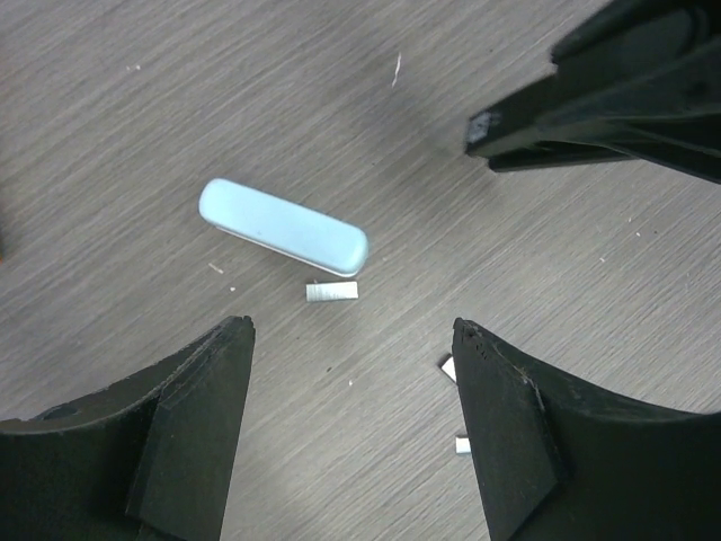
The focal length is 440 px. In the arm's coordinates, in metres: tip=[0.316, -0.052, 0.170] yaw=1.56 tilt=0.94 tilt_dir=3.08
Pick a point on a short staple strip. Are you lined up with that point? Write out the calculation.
Short staple strip: at (334, 291)
Where the gripper would land if lowered vertically: (337, 314)
Gap right in the picture ≈ -0.003 m
Gap up in the picture ≈ 0.016 m
Picture right, in the arm's axes = (cos(yaw), sin(yaw)) = (cos(1.56), sin(1.56)) = (0.011, 1.000)
Picture up, in the arm's axes = (-sin(yaw), cos(yaw)) = (-1.000, 0.011)
Move = gap right × picture right + gap up × picture up = -0.003 × (0.011, 1.000) + 0.016 × (-1.000, 0.011) = (-0.016, -0.003) m
New position = tip + move = (0.316, -0.052) + (-0.016, -0.003) = (0.300, -0.055) m
Distance to move = √((-0.016)² + (-0.003)²) = 0.016 m
Lined up (within 0.02 m)? 0.016 < 0.02, so yes
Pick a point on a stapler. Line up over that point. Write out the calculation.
Stapler: at (282, 228)
Where the gripper would land if lowered vertically: (337, 314)
Gap right in the picture ≈ -0.034 m
Gap up in the picture ≈ 0.051 m
Picture right, in the arm's axes = (cos(yaw), sin(yaw)) = (cos(1.56), sin(1.56)) = (0.011, 1.000)
Picture up, in the arm's axes = (-sin(yaw), cos(yaw)) = (-1.000, 0.011)
Move = gap right × picture right + gap up × picture up = -0.034 × (0.011, 1.000) + 0.051 × (-1.000, 0.011) = (-0.051, -0.033) m
New position = tip + move = (0.316, -0.052) + (-0.051, -0.033) = (0.265, -0.085) m
Distance to move = √((-0.051)² + (-0.033)²) = 0.061 m
Already lined up (within 0.02 m)? 0.061 ≥ 0.02, so no
